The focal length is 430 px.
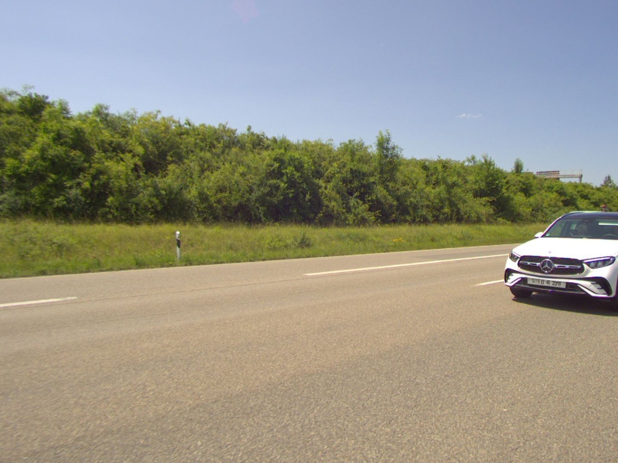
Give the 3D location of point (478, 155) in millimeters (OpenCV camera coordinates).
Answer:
(18569, -7972, 46020)

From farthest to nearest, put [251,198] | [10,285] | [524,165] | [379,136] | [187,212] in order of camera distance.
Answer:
[524,165] → [379,136] → [251,198] → [187,212] → [10,285]

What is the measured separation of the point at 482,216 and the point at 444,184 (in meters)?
5.21

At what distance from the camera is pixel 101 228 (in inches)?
689

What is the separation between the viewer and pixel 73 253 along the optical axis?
1506 cm

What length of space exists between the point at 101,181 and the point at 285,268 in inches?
440

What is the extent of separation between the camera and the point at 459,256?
16.7 meters

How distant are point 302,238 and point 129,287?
11.6 metres

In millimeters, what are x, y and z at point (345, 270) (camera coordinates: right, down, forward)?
(1066, 1074, 12265)

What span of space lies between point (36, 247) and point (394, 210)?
22.3 meters

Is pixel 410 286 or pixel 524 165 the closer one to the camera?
pixel 410 286

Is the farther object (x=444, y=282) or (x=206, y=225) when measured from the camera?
(x=206, y=225)

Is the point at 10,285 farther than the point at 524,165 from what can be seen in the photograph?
No

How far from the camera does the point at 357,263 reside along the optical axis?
556 inches

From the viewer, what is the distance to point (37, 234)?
1527cm

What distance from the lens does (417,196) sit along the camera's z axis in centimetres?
3364

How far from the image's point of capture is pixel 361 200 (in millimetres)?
30231

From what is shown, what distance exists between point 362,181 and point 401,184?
6.38 m

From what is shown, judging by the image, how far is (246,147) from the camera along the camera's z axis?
28.5m

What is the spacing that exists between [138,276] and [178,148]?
16.2 metres

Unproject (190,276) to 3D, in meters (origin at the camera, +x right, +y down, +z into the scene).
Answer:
(-3.01, 1.09, 11.28)

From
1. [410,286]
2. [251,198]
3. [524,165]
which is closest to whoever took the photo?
[410,286]

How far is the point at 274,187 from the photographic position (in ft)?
83.8
